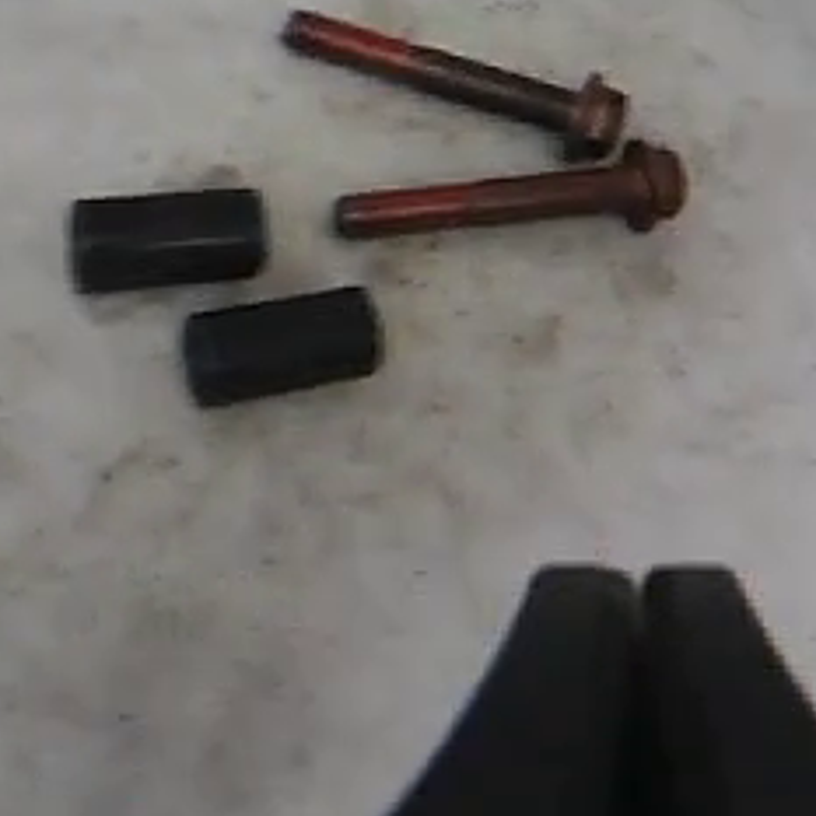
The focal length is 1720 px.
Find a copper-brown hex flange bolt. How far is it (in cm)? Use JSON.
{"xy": [583, 117], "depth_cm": 36.3}
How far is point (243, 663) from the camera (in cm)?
30.2
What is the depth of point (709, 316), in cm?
36.7
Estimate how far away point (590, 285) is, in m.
0.36
